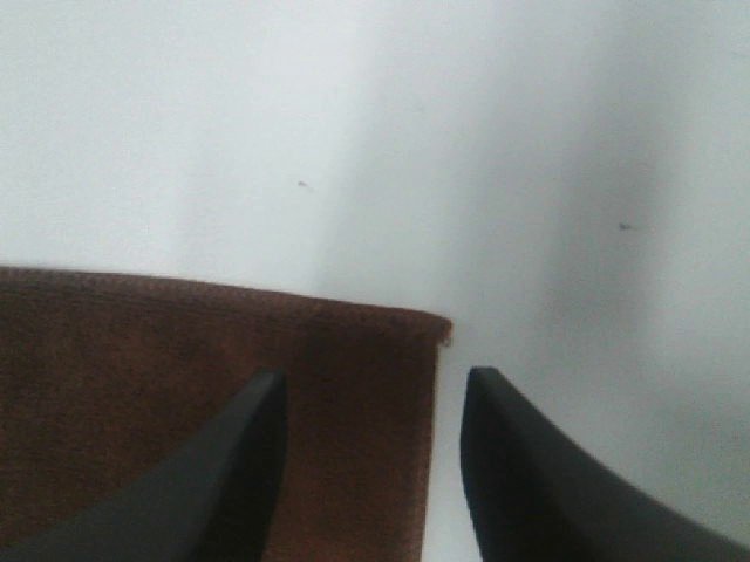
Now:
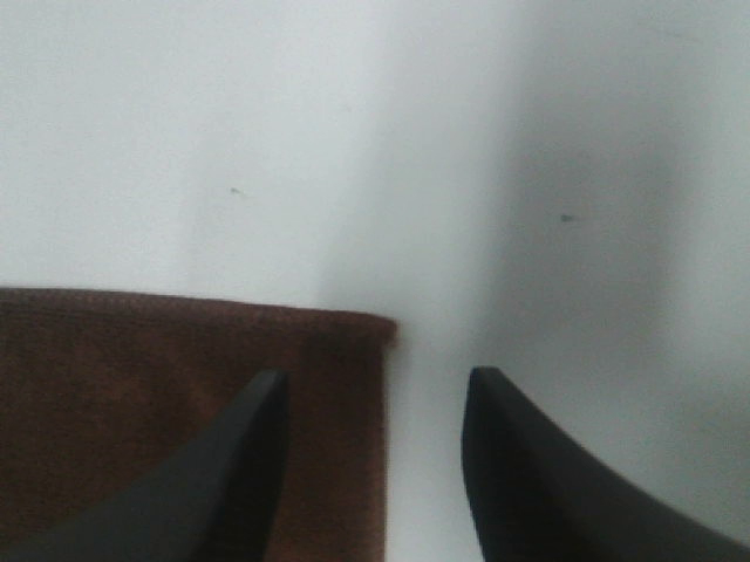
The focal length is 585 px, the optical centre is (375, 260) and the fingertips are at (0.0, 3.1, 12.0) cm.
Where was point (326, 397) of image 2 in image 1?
[378, 393]
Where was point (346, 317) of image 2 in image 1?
[402, 315]
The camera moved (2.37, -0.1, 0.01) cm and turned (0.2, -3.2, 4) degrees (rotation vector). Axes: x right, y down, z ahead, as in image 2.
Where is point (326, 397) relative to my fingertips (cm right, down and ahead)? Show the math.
Match in image 1: (378, 393)
Lens distortion: small
Without the rotation = (378, 393) rotated by (-0.2, 3.2, -4) degrees = (420, 394)
Disparity in x = 420 − 326 = 94 px
Pixels from centre = 420 − 375 = 45 px
Depth = (focal length × move right − pixels from centre × move ahead) ÷ disparity = (585 × 2.37 − 45 × 0.01) ÷ 94 = (1386.45 − 0.45) ÷ 94 = 1386 ÷ 94 = 14.7 cm
Right of the camera = (x − centre x) × depth ÷ focal length = (326 − 375) × 14.7 ÷ 585 = -1.2 cm
Down from the camera = (y − centre y) × depth ÷ focal length = (397 − 260) × 14.7 ÷ 585 = 3.4 cm
Offset = (right, down, depth) − fingertips = (-1.2, 3.4, 14.7) − (0.0, 3.1, 12.0) = (-1.2, 0.3, 2.7) cm
If I closed now, would that point be between the fingertips? no
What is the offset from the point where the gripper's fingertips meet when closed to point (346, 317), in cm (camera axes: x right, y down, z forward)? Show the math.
Match in image 1: (402, 315)
Lens distortion: small
Without the rotation = (402, 315) rotated by (-0.2, 3.2, -4) degrees = (439, 314)
Disparity in x = 439 − 346 = 93 px
Pixels from centre = 439 − 375 = 64 px
Depth = (focal length × move right − pixels from centre × move ahead) ÷ disparity = (585 × 2.37 − 64 × 0.01) ÷ 93 = (1386.45 − 0.64) ÷ 93 = 1385.81 ÷ 93 = 14.9 cm
Right of the camera = (x − centre x) × depth ÷ focal length = (346 − 375) × 14.9 ÷ 585 = -0.7 cm
Down from the camera = (y − centre y) × depth ÷ focal length = (317 − 260) × 14.9 ÷ 585 = 1.5 cm
Offset = (right, down, depth) − fingertips = (-0.7, 1.5, 14.9) − (0.0, 3.1, 12.0) = (-0.7, -1.6, 2.9) cm
If I closed now, would that point be between the fingertips? no
